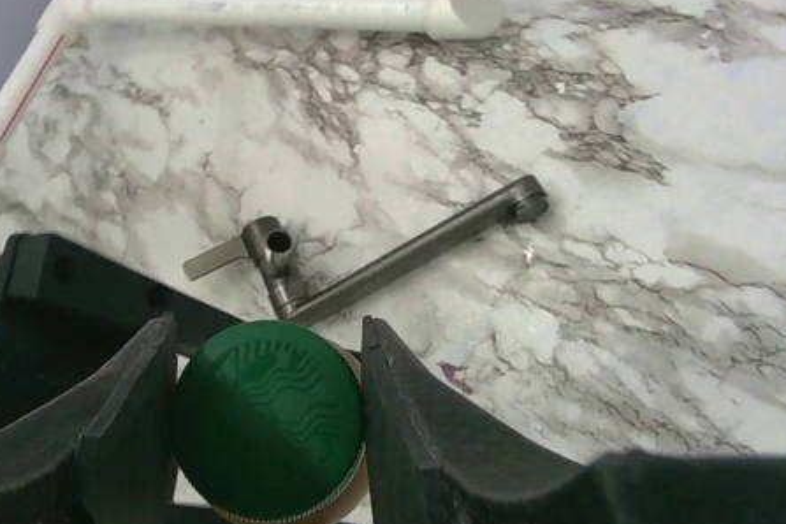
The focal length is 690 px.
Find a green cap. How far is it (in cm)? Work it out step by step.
Pixel: (268, 403)
Opposite edges: (268, 322), (268, 523)
Size in the image = 523 − 322 = 201 px
True size ≈ 3.8 cm
Distance = focal length × true size / size in the image = 690 × 3.8 / 201 = 13.0 cm
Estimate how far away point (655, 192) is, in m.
0.407
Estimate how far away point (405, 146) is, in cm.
49.2
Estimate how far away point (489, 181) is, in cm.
45.6
